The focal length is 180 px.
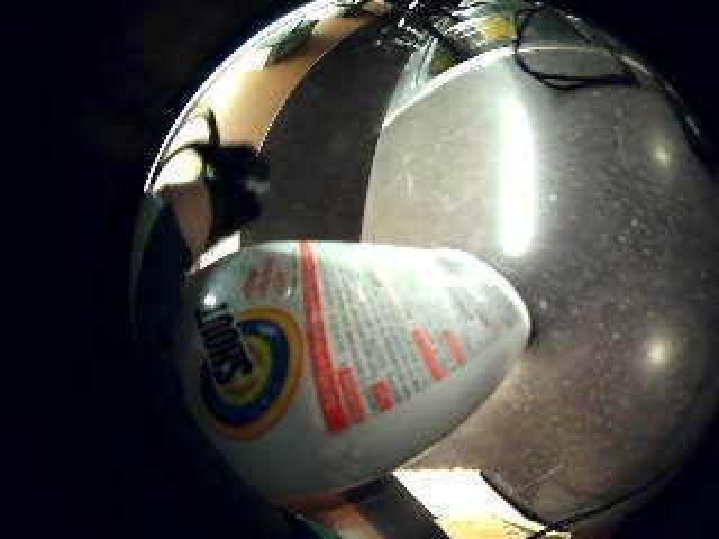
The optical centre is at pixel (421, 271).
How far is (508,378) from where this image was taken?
0.146m

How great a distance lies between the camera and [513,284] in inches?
5.89

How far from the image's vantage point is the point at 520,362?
0.140m
